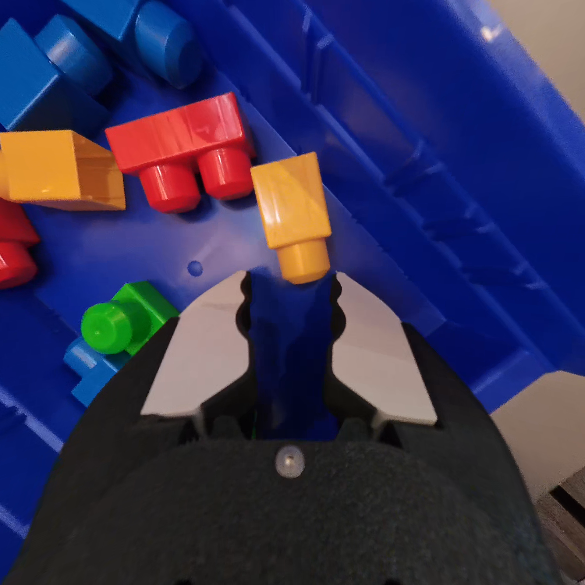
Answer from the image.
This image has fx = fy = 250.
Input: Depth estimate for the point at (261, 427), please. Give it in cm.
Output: I'd estimate 16.9 centimetres.
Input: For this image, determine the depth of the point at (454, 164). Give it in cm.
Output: The camera is 6.6 centimetres from the point at (454, 164).
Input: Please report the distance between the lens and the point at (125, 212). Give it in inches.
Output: Estimated at 6.0 inches.
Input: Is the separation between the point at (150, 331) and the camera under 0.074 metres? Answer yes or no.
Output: no
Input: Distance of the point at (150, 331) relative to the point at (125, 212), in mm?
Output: The distance is about 77 millimetres.
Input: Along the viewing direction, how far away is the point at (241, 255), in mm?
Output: Depth: 153 millimetres.
